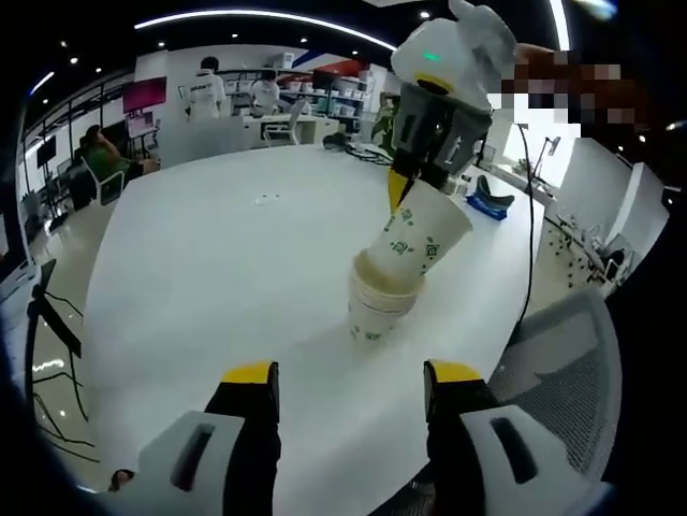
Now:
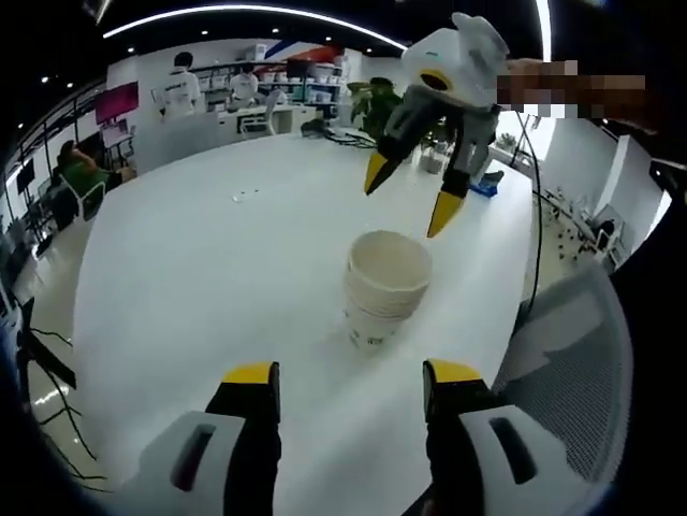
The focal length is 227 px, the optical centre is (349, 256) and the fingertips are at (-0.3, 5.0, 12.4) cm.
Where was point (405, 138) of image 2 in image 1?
[414, 151]
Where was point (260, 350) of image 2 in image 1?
[266, 344]
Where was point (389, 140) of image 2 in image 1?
[400, 154]
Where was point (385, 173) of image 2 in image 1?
[404, 192]
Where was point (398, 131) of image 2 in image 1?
[407, 144]
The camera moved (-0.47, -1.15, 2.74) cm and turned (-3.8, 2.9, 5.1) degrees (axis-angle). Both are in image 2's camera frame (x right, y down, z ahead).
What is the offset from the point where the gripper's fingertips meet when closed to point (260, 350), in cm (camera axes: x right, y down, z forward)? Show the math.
Same point in image 1: (266, 344)
Lens distortion: too large to triangulate
Estimated depth ≈ 22.8 cm
Right of the camera ≈ -10.1 cm
Down from the camera ≈ 10.7 cm
From the fingertips = (right, down, depth) − fingertips = (-10.1, 10.7, 22.8) − (-0.3, 5.0, 12.4) = (-9.8, 5.7, 10.4) cm
If I closed now, would that point be between the fingertips? no
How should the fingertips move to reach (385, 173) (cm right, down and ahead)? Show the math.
Same point in image 1: (404, 192)
Lens distortion: small
Without the rotation = (404, 192) rotated by (3.8, -2.9, -5.1) degrees = (386, 172)
Parallax in x = 386 − 385 = 1 px, too small to triangulate
Estimated depth ≈ 23.4 cm
Right of the camera ≈ 4.0 cm
Down from the camera ≈ -9.1 cm
From the fingertips = (right, down, depth) − fingertips = (4.0, -9.1, 23.4) − (-0.3, 5.0, 12.4) = (4.3, -14.1, 11.0) cm
If I closed now, would that point be between the fingertips? no
